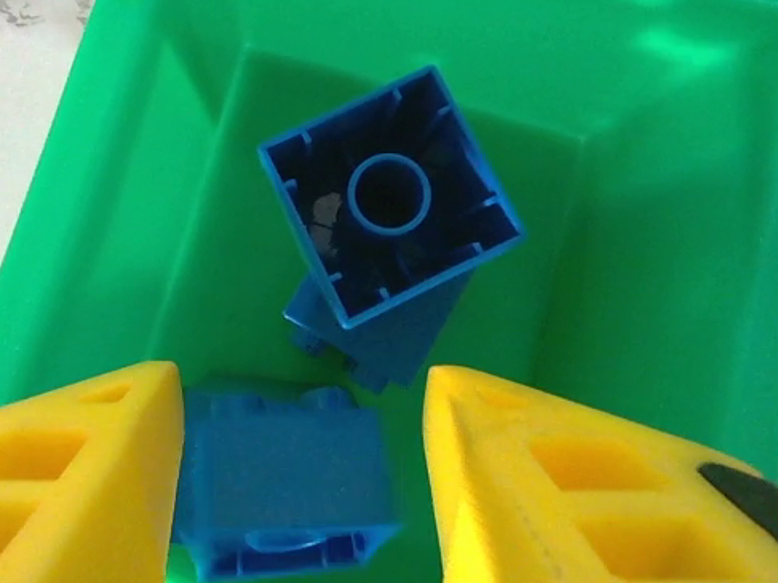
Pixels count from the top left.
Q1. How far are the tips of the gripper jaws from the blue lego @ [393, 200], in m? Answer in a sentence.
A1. The blue lego @ [393, 200] lies roughly 0.04 metres from the fingertips.

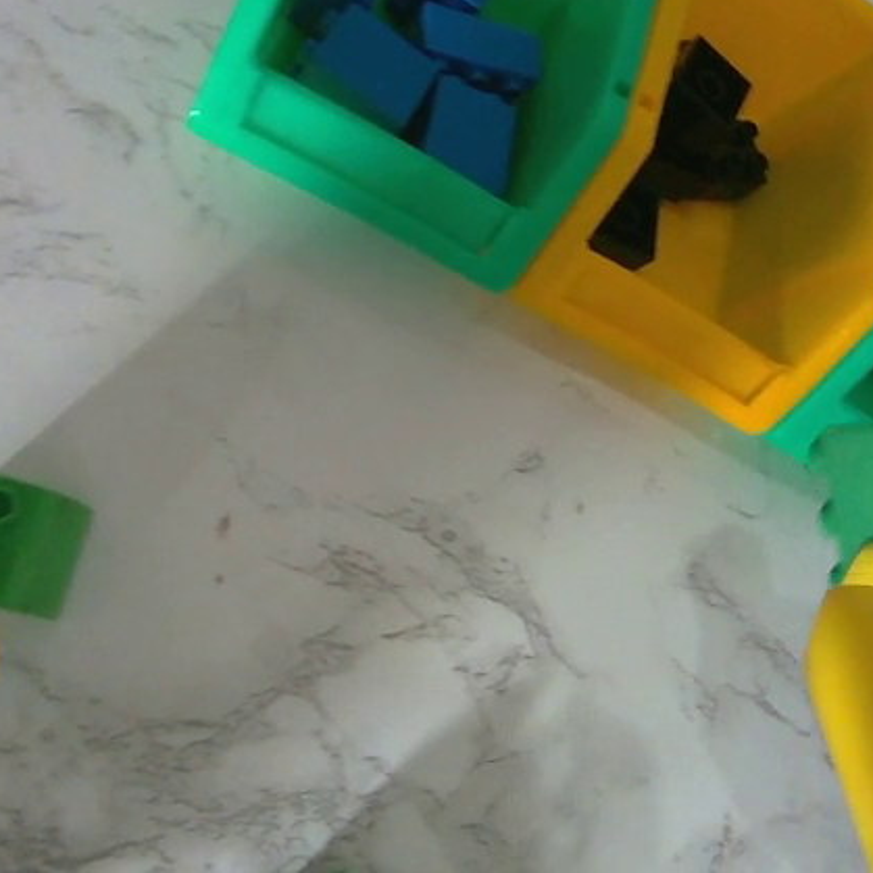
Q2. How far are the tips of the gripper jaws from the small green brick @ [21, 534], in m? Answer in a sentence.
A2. The small green brick @ [21, 534] lies roughly 0.14 metres from the fingertips.

